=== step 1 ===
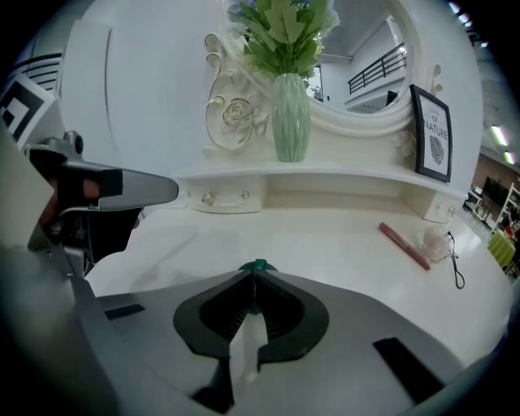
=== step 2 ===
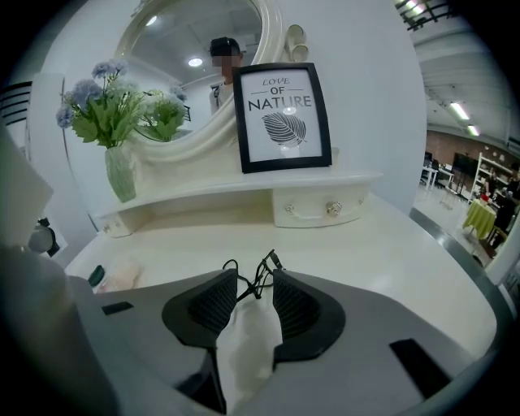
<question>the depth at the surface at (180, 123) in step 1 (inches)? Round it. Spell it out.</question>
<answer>Twelve inches.</answer>
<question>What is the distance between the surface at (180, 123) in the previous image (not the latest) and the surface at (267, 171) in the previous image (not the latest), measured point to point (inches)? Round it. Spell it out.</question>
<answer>Fourteen inches.</answer>
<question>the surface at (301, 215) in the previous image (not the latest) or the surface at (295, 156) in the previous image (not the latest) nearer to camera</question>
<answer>The surface at (295, 156) in the previous image (not the latest).</answer>
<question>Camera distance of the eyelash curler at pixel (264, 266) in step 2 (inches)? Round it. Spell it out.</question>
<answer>Six inches.</answer>
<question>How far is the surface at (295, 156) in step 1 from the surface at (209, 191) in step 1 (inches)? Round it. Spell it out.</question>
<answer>Six inches.</answer>
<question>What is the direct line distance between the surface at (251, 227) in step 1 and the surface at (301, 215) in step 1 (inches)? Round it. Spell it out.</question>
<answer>Four inches.</answer>
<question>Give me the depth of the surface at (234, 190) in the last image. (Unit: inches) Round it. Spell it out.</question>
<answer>Seven inches.</answer>
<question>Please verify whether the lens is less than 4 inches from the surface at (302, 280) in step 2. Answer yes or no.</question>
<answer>Yes.</answer>
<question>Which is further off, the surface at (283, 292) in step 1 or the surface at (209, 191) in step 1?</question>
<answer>The surface at (209, 191) in step 1.</answer>
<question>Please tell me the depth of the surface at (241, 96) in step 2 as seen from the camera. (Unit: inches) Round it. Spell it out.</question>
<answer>Seven inches.</answer>
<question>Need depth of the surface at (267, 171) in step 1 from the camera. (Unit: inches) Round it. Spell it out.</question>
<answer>Seven inches.</answer>
